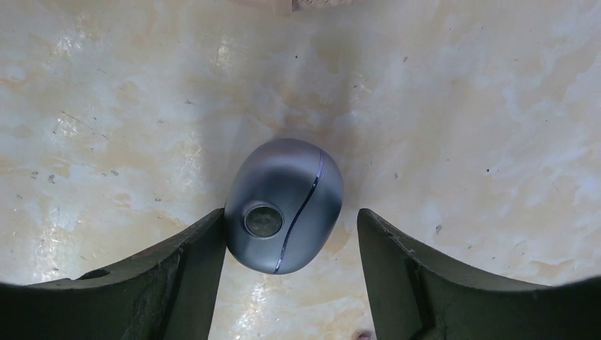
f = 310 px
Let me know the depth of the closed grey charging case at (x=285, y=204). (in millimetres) 118mm
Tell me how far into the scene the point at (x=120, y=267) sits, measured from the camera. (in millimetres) 78mm
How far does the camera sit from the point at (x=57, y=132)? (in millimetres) 129mm
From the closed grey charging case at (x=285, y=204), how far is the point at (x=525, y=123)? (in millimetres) 122mm
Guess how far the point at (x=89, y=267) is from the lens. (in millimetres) 160mm
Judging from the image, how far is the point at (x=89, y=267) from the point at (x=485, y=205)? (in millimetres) 213mm
